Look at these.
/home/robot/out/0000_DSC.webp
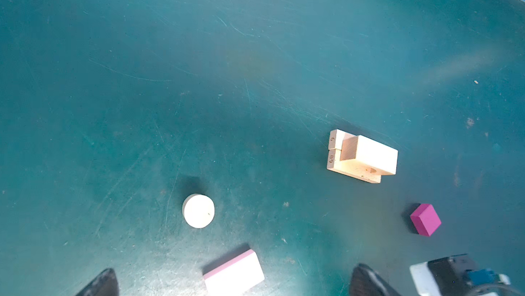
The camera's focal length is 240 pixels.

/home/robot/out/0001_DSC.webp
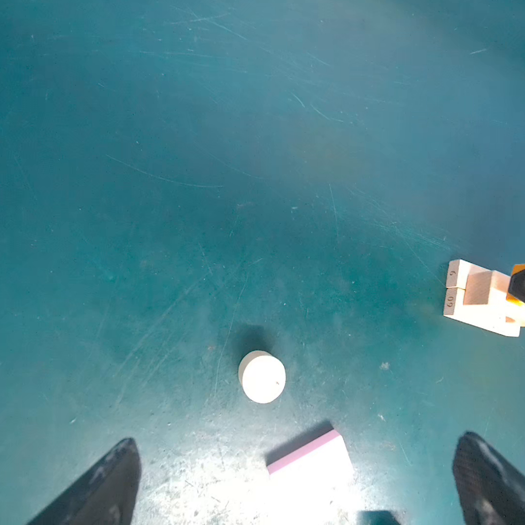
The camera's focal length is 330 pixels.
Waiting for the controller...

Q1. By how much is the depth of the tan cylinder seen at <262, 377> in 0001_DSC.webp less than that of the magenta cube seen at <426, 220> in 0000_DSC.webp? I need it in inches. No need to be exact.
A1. 4

